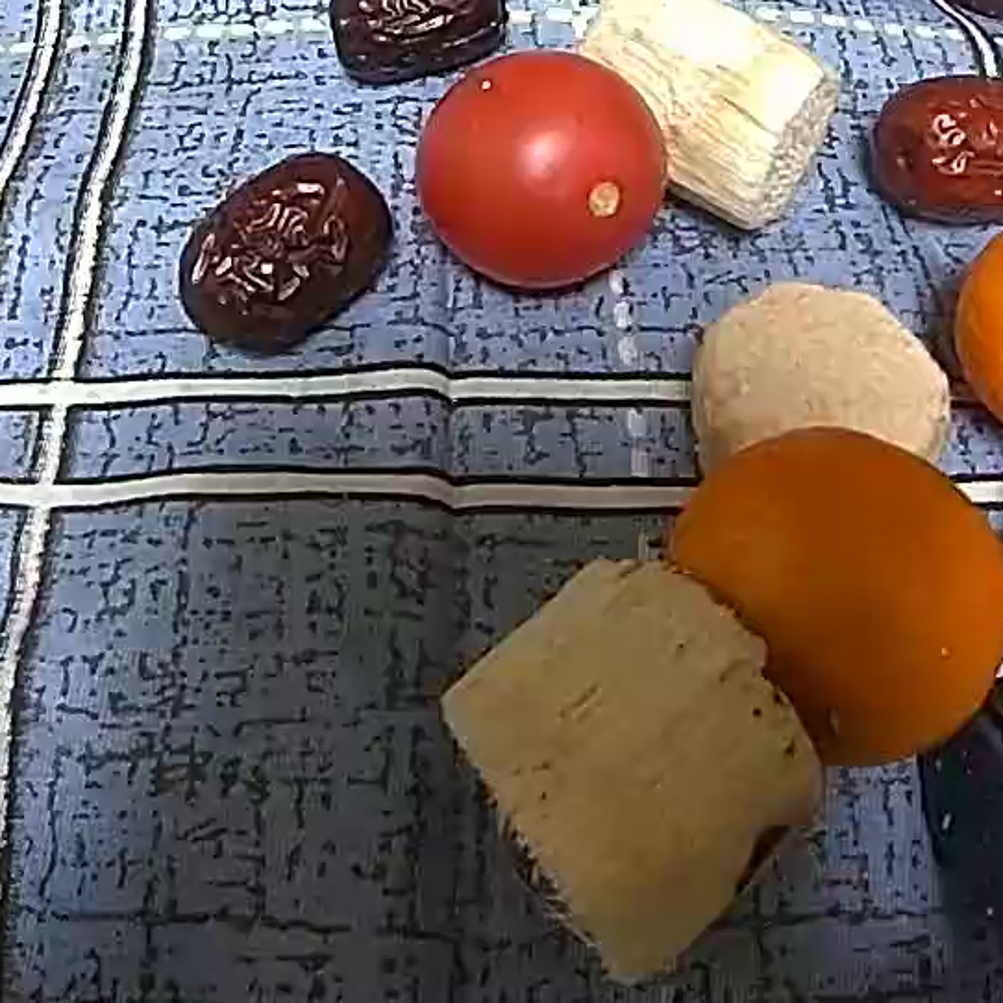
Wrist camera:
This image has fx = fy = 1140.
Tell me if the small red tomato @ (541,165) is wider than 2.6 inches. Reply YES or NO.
NO.
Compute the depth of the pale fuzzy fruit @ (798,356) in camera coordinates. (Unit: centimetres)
12.0 centimetres.
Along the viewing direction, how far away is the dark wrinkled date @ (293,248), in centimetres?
13.3 centimetres.
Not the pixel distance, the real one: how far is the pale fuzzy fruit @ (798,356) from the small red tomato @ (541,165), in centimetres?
3.6 centimetres.
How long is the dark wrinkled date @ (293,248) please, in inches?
1.1 inches.
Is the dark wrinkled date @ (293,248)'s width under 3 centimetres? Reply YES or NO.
YES.
